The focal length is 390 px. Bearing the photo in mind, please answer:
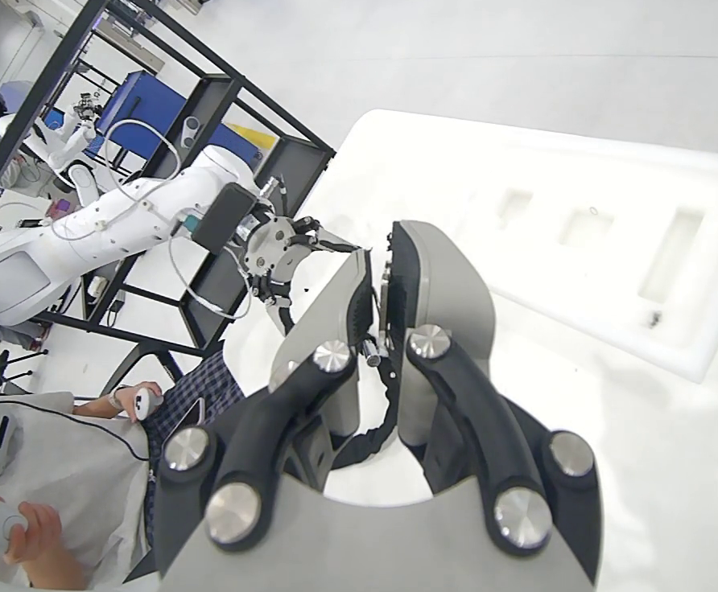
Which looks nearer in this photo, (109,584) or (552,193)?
(552,193)

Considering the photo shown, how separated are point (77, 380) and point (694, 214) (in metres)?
3.666

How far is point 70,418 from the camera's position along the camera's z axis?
2.769 feet

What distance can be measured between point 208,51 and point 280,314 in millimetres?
792

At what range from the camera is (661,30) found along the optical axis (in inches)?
37.05

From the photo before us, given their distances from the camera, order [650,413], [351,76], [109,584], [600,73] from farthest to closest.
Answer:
[351,76]
[600,73]
[109,584]
[650,413]

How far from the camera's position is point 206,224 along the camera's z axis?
0.371 meters

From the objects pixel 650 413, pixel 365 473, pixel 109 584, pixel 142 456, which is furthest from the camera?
pixel 142 456

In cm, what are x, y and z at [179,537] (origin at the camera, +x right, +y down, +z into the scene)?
(-2.9, 3.9, 6.6)

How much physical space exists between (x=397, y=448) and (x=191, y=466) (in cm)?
45.9

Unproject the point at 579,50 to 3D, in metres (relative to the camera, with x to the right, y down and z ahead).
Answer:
(0.717, -0.804, 1.103)

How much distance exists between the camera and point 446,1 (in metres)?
1.616

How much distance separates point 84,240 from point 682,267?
26.27 inches

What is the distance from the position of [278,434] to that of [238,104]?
55.30 inches

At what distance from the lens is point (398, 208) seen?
2.023 feet

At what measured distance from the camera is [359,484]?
0.518m

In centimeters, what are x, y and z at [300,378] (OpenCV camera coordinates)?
(-1.3, 1.7, 8.6)

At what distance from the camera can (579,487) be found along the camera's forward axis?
0.065m

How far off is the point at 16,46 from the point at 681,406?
22.521 ft

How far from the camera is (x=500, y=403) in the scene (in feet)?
0.250

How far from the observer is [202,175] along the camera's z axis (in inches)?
19.26

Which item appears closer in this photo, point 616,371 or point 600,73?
point 616,371

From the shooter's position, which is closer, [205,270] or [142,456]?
[142,456]
